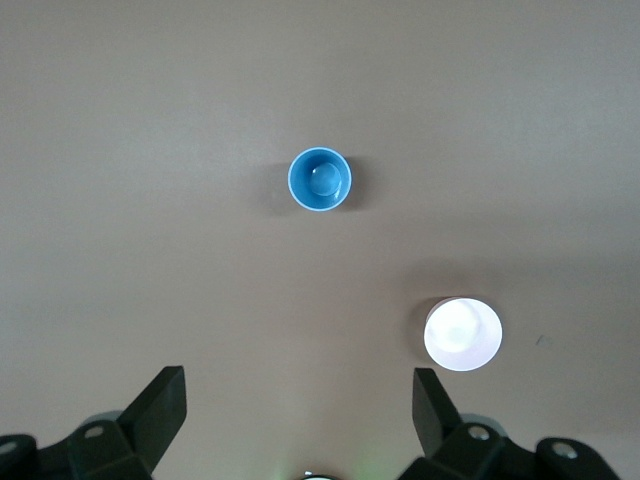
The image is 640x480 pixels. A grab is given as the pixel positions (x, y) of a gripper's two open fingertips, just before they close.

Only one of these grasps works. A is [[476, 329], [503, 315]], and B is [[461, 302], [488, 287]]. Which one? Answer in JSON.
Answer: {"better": "A", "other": "off_balance"}

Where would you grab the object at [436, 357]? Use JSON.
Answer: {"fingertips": [[454, 347], [467, 372]]}

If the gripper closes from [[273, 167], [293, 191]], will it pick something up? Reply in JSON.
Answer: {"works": false, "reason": "finger_hits_object"}

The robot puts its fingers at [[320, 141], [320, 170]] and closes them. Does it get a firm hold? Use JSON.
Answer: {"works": true}

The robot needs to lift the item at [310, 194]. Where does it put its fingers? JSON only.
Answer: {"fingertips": [[286, 176], [345, 155]]}

